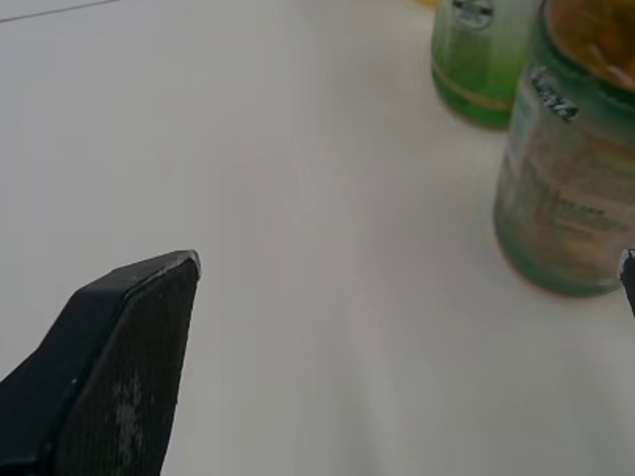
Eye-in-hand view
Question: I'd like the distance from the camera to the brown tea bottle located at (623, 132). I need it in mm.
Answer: 152

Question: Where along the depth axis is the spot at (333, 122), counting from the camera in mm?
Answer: 282

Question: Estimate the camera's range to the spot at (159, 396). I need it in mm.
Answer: 85

